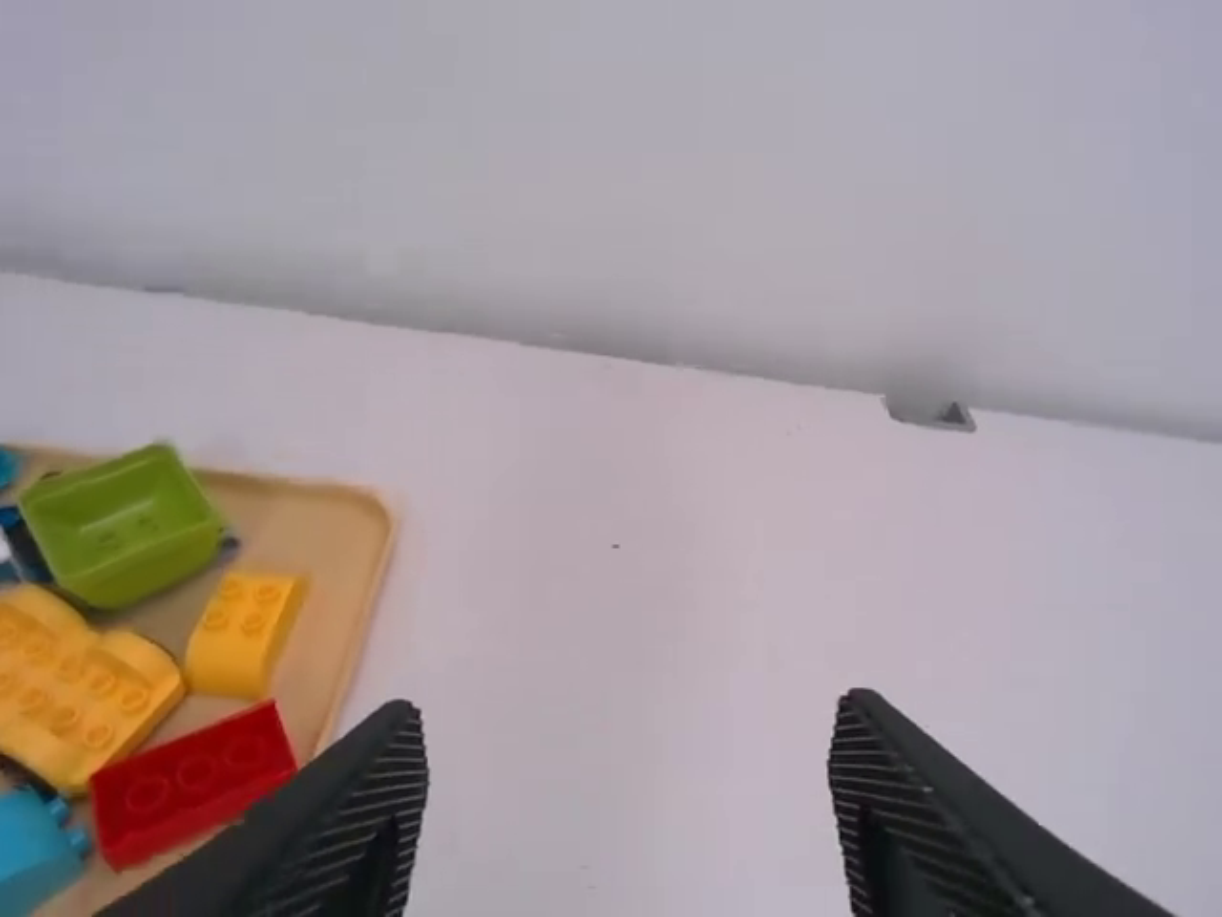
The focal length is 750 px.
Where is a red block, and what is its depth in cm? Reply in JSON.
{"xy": [197, 782], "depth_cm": 27.3}
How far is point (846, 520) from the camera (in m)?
0.460
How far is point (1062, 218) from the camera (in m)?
0.494
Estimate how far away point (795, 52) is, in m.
0.431
